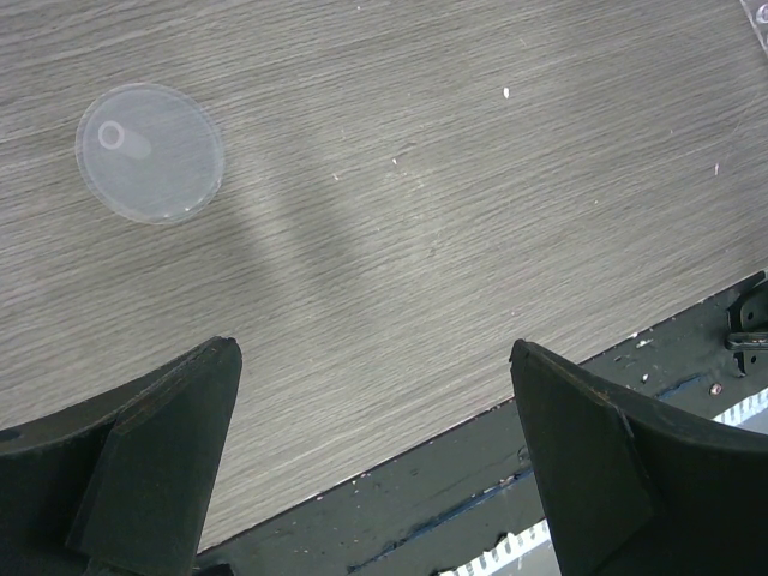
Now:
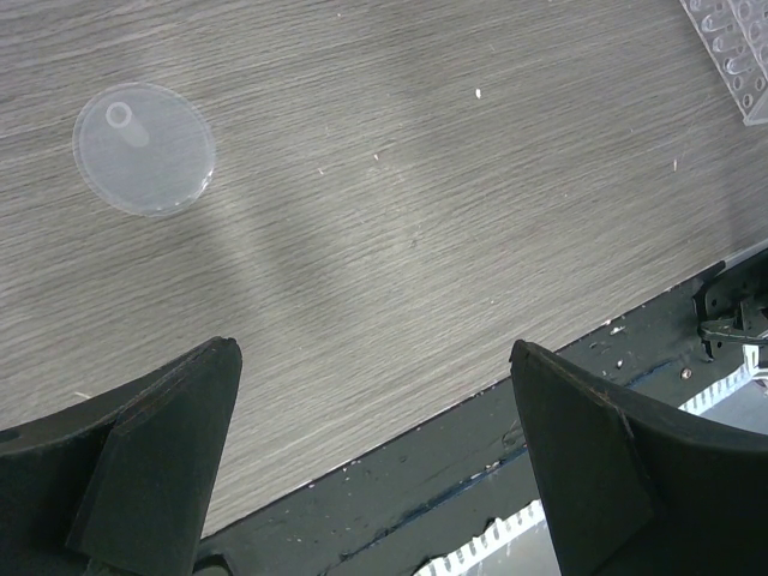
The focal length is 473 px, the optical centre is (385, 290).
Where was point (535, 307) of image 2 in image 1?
[558, 319]
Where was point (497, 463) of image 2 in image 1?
[511, 478]
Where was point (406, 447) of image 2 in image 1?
[417, 460]
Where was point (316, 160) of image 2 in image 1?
[330, 164]
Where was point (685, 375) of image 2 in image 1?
[715, 390]
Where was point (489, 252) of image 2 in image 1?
[511, 262]
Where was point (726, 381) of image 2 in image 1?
[758, 396]
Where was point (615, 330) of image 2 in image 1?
[641, 343]
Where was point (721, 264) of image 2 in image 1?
[760, 275]
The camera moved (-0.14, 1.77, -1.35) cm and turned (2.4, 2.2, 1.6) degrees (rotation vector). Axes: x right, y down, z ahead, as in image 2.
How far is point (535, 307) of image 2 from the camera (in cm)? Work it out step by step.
Same point in image 1: (558, 319)
Lens distortion: small
With the camera's turn undone = (558, 319) rotated by (-2.4, -2.2, -1.6) degrees = (539, 334)
Parallax in y = 334 - 307 = 27 px
Pixels from centre = 334 - 290 = 44 px
Depth = (focal length * move down - pixels from centre * move ahead) / parallax = (473 * 1.77 - 44 * (-1.35)) / 27 = (837.21 - (-59.4)) / 27 = 896.61 / 27 = 33.2 cm
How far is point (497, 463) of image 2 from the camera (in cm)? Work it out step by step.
Same point in image 1: (511, 478)
Lens distortion: small
With the camera's turn undone = (511, 478) rotated by (-2.4, -2.2, -1.6) degrees = (499, 496)
Parallax in y = 496 - 463 = 33 px
Pixels from centre = 496 - 290 = 206 px
Depth = (focal length * move down - pixels from centre * move ahead) / parallax = (473 * 1.77 - 206 * (-1.35)) / 33 = (837.21 - (-278.1)) / 33 = 1115.31 / 33 = 33.8 cm
